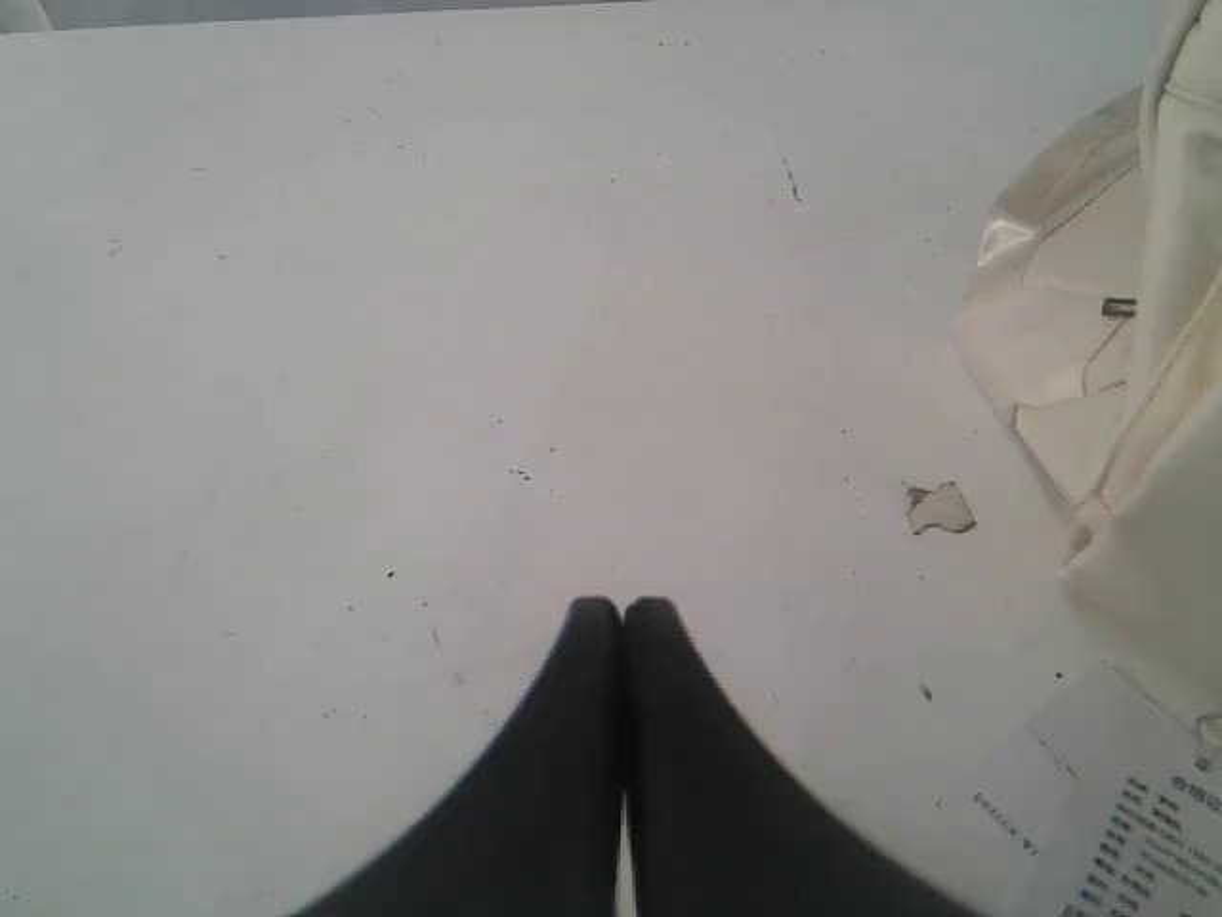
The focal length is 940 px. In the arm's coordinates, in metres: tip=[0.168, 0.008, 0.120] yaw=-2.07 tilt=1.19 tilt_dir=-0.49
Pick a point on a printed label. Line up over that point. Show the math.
Printed label: at (1127, 812)
Going straight down, the gripper lands: below the image
Offset right in the image ≈ 0.123 m
Offset up in the image ≈ 0.037 m
Image right, in the arm's axes = (cos(yaw), sin(yaw)) = (cos(-2.07), sin(-2.07)) = (-0.479, -0.878)
Image up, in the arm's axes = (-sin(yaw), cos(yaw)) = (0.878, -0.479)
Move = offset right * image right + offset up * image up = 0.123 * (-0.479, -0.878) + 0.037 * (0.878, -0.479) = (-0.026, -0.126) m
New position = tip + move = (0.168, 0.008) + (-0.026, -0.126) = (0.142, -0.118) m
Distance to move = sqrt((-0.026)^2 + (-0.126)^2) = 0.129 m
Lined up before the move (within 0.02 m)? 0.129 >= 0.02, so no
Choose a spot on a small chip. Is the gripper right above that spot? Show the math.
Small chip: at (936, 505)
Going straight down, the gripper lands: below the image
Offset right in the image ≈ 0.102 m
Offset up in the image ≈ 0.137 m
Image right, in the arm's axes = (cos(yaw), sin(yaw)) = (cos(-2.07), sin(-2.07)) = (-0.479, -0.878)
Image up, in the arm's axes = (-sin(yaw), cos(yaw)) = (0.878, -0.479)
Move = offset right * image right + offset up * image up = 0.102 * (-0.479, -0.878) + 0.137 * (0.878, -0.479) = (0.071, -0.155) m
New position = tip + move = (0.168, 0.008) + (0.071, -0.155) = (0.239, -0.147) m
Distance to move = sqrt(0.071^2 + (-0.155)^2) = 0.170 m
Lined up (within 0.02 m)? 0.170 >= 0.02, so no
